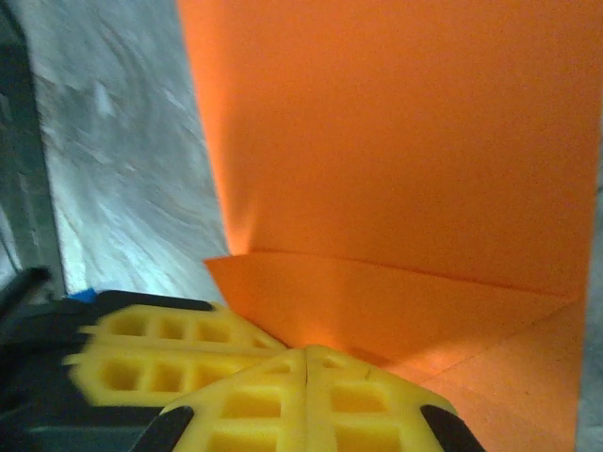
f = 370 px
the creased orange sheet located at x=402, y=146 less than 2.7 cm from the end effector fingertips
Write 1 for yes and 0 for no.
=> 0
